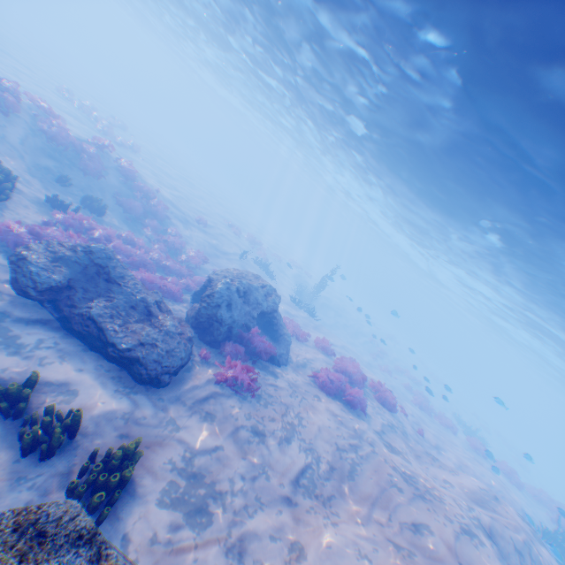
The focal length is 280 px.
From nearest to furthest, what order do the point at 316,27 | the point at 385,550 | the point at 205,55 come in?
the point at 385,550, the point at 316,27, the point at 205,55

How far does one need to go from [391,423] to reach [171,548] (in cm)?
1054

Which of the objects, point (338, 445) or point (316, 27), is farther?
point (316, 27)

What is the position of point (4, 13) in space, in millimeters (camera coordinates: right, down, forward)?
(-38119, -36904, 38955)

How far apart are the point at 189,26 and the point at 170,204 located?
21541 mm

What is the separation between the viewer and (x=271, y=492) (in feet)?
20.7

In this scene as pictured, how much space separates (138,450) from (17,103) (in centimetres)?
1625

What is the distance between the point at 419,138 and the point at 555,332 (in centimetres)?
2308

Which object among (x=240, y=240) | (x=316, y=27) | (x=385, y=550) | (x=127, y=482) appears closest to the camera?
(x=127, y=482)

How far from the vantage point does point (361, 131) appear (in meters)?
19.2

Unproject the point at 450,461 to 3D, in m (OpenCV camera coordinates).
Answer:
(7.94, 8.48, 13.34)

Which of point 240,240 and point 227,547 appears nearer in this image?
point 227,547

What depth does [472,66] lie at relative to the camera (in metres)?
8.72

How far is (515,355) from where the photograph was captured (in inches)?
2277

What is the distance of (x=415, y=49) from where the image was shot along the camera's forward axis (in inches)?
386

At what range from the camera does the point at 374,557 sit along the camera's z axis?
550 centimetres

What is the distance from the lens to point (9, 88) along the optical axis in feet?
42.0

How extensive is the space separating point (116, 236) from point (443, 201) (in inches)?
772

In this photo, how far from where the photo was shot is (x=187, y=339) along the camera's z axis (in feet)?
28.1

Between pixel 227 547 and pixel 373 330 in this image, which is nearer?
pixel 227 547

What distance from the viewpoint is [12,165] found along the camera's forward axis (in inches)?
465

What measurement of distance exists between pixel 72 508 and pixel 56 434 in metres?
2.74

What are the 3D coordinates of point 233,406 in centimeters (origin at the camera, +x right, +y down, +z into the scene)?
(-133, 339, 774)
